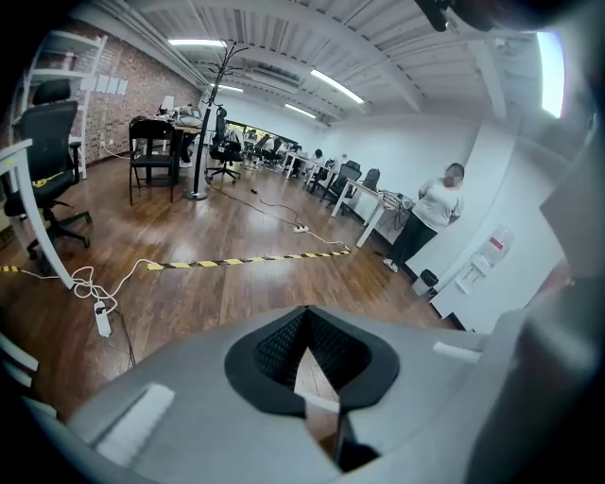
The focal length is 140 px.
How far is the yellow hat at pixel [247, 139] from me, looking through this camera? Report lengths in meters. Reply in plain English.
I don't see the yellow hat anywhere in the frame.

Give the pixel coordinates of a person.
[434, 208]

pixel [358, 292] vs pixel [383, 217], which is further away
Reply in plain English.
When pixel [358, 292] and pixel [383, 217] are compared by camera distance, the farther is pixel [383, 217].

